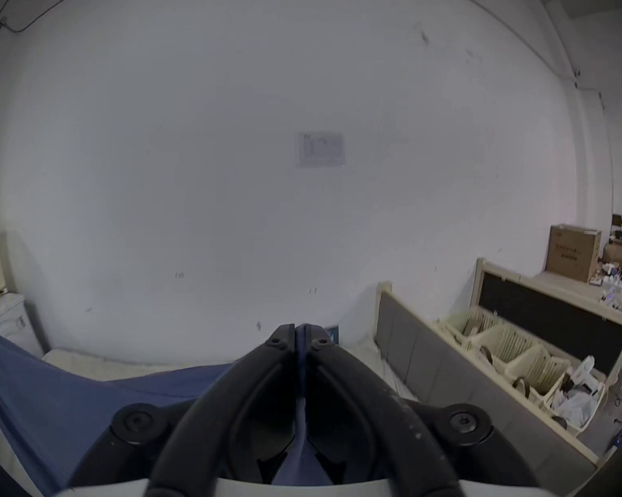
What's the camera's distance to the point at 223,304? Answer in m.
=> 0.976 meters
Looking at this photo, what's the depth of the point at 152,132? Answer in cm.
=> 74.3 centimeters
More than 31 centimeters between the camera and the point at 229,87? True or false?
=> true
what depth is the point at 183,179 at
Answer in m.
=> 0.827 meters
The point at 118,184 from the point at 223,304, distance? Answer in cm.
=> 73.6 centimeters
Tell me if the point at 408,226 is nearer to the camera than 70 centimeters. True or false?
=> false
